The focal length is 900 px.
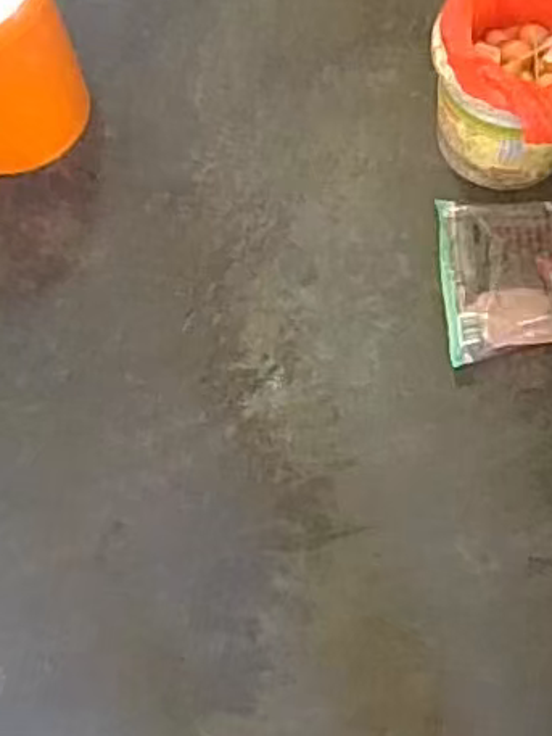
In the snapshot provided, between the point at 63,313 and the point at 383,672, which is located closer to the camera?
the point at 383,672

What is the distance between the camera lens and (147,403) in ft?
4.68

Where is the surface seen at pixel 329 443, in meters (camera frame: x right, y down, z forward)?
(0.082, 0.113, 1.371)

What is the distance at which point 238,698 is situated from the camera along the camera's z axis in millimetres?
1267

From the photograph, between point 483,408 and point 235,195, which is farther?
point 235,195

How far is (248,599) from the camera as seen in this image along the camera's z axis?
1308mm

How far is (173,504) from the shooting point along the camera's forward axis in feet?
4.47

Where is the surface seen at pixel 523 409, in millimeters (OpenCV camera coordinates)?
(377, 64, 1350)

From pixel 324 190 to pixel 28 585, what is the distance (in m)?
0.77

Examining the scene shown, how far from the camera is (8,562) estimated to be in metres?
1.34

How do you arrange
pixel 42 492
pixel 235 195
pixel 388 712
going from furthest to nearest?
1. pixel 235 195
2. pixel 42 492
3. pixel 388 712

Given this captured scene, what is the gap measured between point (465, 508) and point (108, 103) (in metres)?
0.95

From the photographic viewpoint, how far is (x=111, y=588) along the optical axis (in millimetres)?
1332

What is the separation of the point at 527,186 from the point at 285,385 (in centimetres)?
52.6

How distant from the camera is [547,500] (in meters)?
1.31

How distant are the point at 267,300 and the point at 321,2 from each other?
25.69 inches

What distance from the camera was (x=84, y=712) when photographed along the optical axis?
4.209 ft

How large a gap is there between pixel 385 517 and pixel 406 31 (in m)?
0.91

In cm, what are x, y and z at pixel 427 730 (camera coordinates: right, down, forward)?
(20.6, 48.5, 123.9)

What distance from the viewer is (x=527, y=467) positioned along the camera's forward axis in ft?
4.36

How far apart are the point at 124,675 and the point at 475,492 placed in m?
0.56

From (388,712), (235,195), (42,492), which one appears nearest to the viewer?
(388,712)
